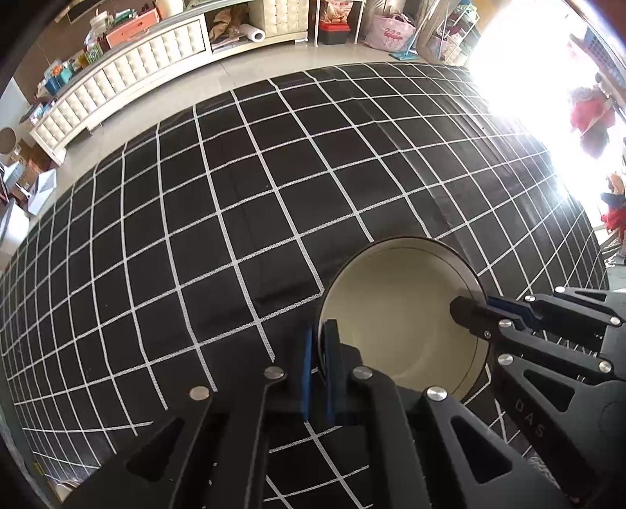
Give the depth of pixel 286,329 relative to the camera. Reply in plain English.
15.3cm, roughly.
Give the depth of pixel 167,365 relative to the camera. Reply in plain English.
13.8cm, roughly.
Give the depth of pixel 367,274 relative to the camera. Reply in plain English.
12.7cm, roughly.
Give the depth of pixel 218,224 relative to the camera. Reply in plain English.
17.2cm, roughly.
Give the depth of pixel 127,320 relative to the camera. Reply in plain English.
14.4cm, roughly.
